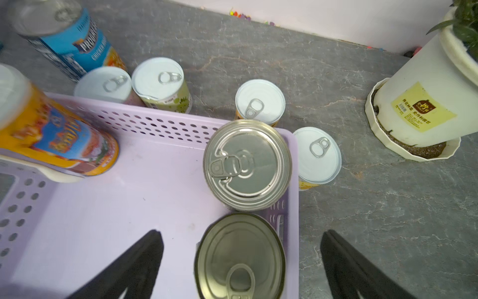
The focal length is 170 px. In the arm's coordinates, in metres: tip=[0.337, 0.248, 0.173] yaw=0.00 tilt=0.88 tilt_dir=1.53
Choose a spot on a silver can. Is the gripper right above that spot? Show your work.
Silver can: at (239, 259)
Where the gripper would land: (237, 235)
Error right in the picture: about 0.002 m
Error up in the picture: about -0.016 m
Picture right, in the arm's axes = (cos(yaw), sin(yaw)) = (cos(0.00), sin(0.00)) = (1.000, 0.000)
Picture up, in the arm's axes = (-sin(yaw), cos(yaw)) = (0.000, 1.000)
Move = error right * picture right + error up * picture up = 0.002 * (1.000, 0.000) + (-0.016) * (0.000, 1.000) = (0.002, -0.016) m
Goal = tip + move = (0.337, 0.248) + (0.002, -0.016) = (0.339, 0.232) m
Distance to move = sqrt(0.002^2 + (-0.016)^2) = 0.016 m
Lined up (within 0.02 m)? 0.016 < 0.02, so yes
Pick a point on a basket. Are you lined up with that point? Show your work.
Basket: at (117, 207)
Where the gripper would land: (237, 235)
Error right in the picture: about -0.167 m
Error up in the picture: about 0.027 m
Picture right, in the arm's axes = (cos(yaw), sin(yaw)) = (cos(0.00), sin(0.00)) = (1.000, 0.000)
Picture up, in the arm's axes = (-sin(yaw), cos(yaw)) = (0.000, 1.000)
Move = error right * picture right + error up * picture up = -0.167 * (1.000, 0.000) + 0.027 * (0.000, 1.000) = (-0.167, 0.027) m
Goal = tip + move = (0.337, 0.248) + (-0.167, 0.027) = (0.170, 0.275) m
Distance to move = sqrt((-0.167)^2 + 0.027^2) = 0.169 m
Lined up (within 0.02 m)? 0.169 >= 0.02, so no
